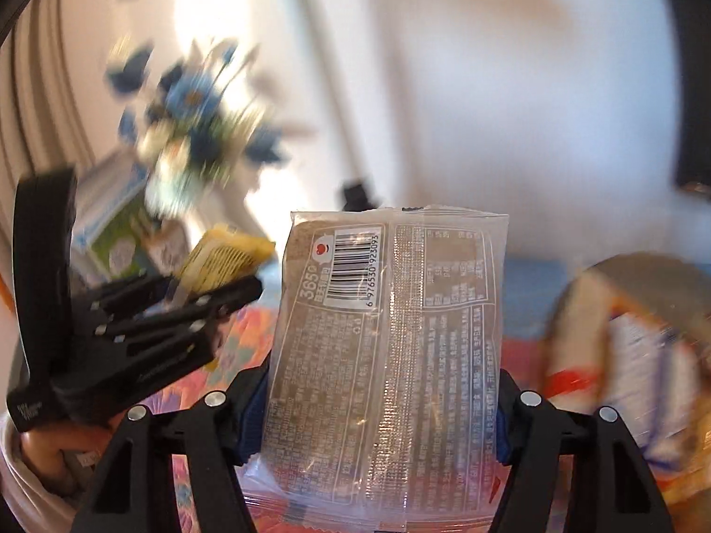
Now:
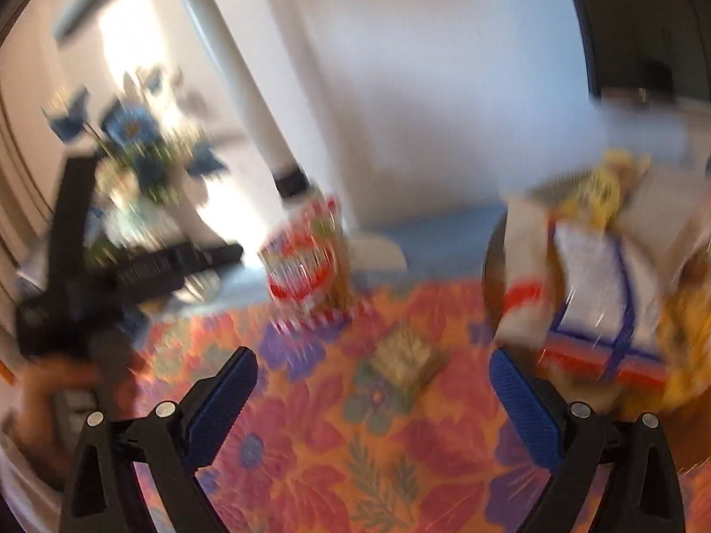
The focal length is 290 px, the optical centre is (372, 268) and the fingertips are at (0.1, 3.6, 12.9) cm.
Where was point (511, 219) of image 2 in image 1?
[576, 293]
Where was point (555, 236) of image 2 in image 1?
[613, 324]
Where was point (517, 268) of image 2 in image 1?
[573, 347]
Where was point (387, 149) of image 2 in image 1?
[457, 183]
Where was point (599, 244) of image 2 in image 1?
[651, 340]
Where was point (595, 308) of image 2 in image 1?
[632, 406]
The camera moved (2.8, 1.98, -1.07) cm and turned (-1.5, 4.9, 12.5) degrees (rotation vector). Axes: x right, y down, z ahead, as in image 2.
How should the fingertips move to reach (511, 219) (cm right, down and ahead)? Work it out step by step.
Match in image 1: (576, 293)
Lens distortion: too large to triangulate
Estimated depth ≈ 20.1 cm
Right of the camera ≈ 10.7 cm
Down from the camera ≈ -3.7 cm
Offset = (right, down, depth) - fingertips = (10.7, -3.7, 20.1) - (0.1, 3.6, 12.9) = (10.6, -7.3, 7.2) cm
Between the fingers? no
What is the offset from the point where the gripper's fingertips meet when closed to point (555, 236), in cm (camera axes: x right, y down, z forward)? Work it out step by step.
Match in image 1: (613, 324)
Lens distortion: too large to triangulate
Estimated depth ≈ 16.3 cm
Right of the camera ≈ 12.2 cm
Down from the camera ≈ -2.1 cm
Offset = (right, down, depth) - fingertips = (12.2, -2.1, 16.3) - (0.1, 3.6, 12.9) = (12.1, -5.7, 3.4) cm
Between the fingers? no
